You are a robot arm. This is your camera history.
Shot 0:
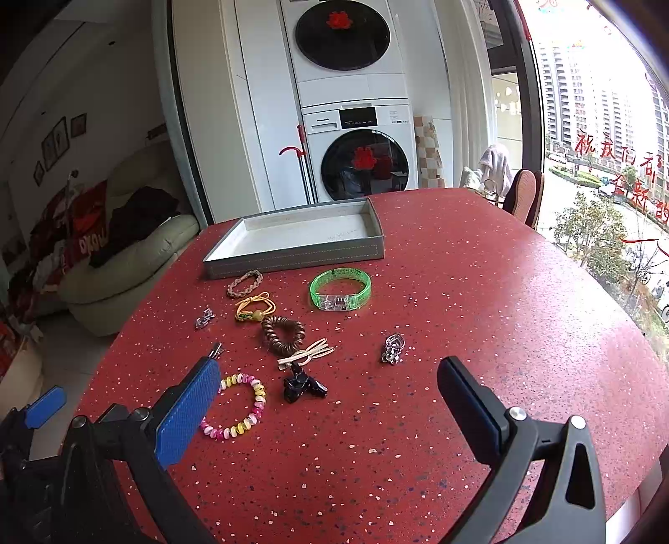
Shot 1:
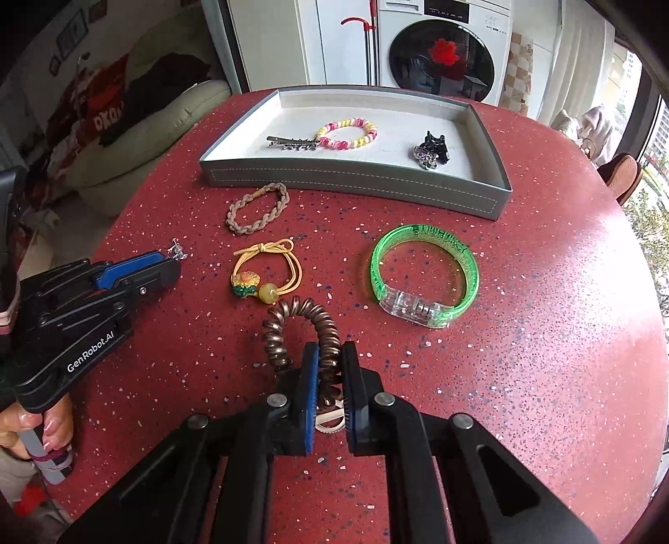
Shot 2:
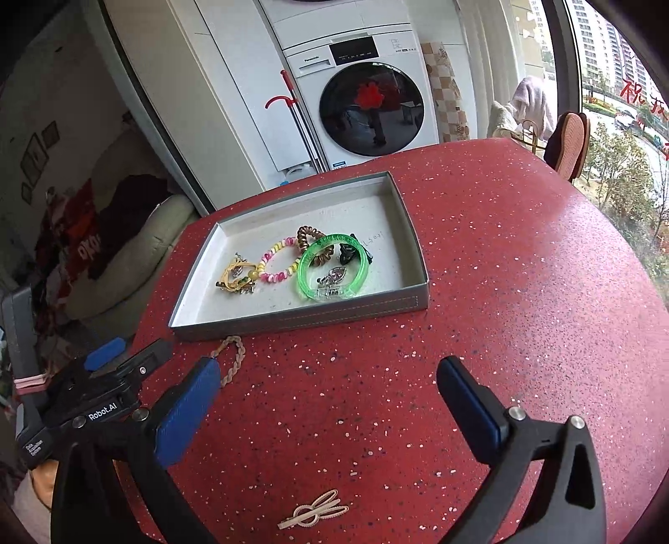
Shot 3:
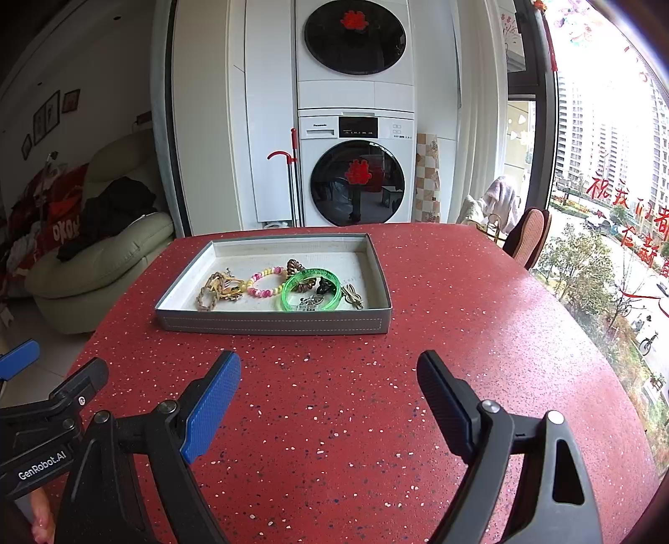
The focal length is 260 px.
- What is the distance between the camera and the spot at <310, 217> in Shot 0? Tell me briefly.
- Maybe 55.1 centimetres.
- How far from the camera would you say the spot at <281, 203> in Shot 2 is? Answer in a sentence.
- That's 37.6 centimetres.
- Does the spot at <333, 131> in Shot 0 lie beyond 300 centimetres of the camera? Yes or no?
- no
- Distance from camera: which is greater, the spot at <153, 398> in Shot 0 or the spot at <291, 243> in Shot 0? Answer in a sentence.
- The spot at <291, 243> in Shot 0 is further away.
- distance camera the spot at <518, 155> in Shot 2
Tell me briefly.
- Estimated at 32.8 centimetres.
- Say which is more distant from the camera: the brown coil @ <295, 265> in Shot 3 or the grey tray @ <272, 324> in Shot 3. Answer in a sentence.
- The brown coil is the farther one.
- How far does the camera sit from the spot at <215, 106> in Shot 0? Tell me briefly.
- Roughly 87.4 centimetres from the viewpoint.
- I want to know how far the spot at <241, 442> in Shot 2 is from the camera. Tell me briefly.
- Roughly 19.1 centimetres.
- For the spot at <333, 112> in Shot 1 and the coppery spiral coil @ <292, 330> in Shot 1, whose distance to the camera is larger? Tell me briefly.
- The spot at <333, 112> in Shot 1, by depth.
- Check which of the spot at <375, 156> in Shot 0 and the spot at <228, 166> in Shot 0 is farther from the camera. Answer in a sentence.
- The spot at <375, 156> in Shot 0, it's more distant.
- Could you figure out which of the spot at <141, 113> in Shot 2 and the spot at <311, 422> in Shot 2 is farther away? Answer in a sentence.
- It would be the spot at <141, 113> in Shot 2.
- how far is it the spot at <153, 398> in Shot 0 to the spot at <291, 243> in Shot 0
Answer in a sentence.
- I get 34.1 centimetres.
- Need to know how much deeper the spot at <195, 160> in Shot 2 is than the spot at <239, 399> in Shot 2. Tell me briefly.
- Close to 65.8 centimetres.
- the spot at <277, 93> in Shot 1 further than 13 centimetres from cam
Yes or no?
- yes
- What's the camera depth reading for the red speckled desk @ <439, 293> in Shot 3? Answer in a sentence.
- It's about 34.6 centimetres away.
